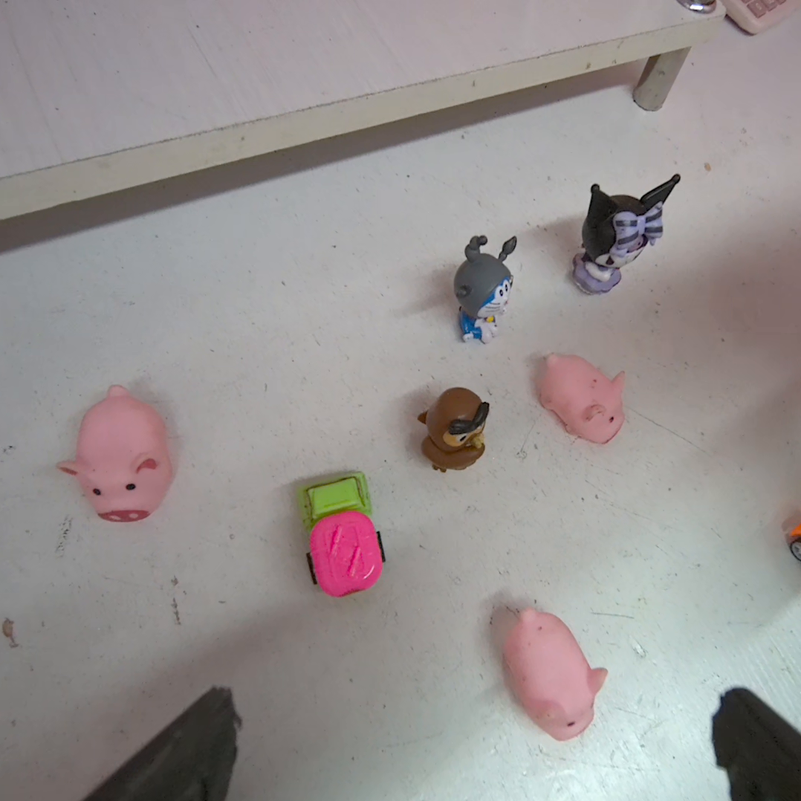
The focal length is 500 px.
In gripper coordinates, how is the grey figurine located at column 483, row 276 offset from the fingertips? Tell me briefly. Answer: 5mm right, 44mm up and 184mm forward in the gripper frame.
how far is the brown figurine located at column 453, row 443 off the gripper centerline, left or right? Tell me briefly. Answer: Best guess: 9mm left.
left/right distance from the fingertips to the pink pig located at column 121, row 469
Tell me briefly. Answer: 136mm left.
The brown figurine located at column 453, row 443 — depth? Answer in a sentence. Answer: The brown figurine located at column 453, row 443 sits about 214mm away.
